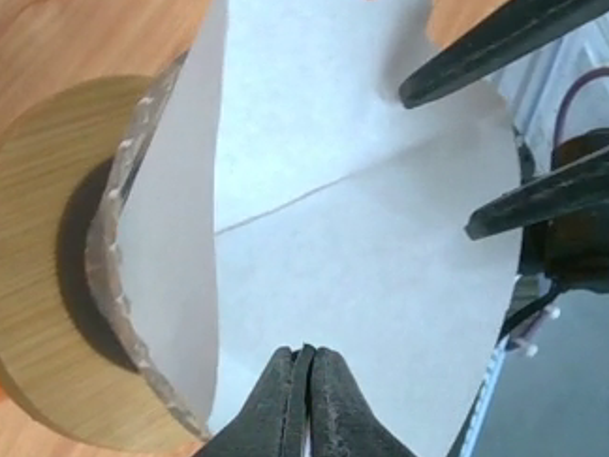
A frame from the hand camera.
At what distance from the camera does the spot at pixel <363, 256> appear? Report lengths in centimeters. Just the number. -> 17.8
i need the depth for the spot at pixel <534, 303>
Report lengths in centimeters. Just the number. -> 58.7
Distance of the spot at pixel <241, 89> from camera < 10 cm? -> No.
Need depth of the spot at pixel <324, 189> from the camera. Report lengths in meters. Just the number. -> 0.176
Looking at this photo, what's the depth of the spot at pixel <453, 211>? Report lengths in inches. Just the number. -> 7.5
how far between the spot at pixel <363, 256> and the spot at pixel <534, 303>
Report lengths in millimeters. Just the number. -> 440
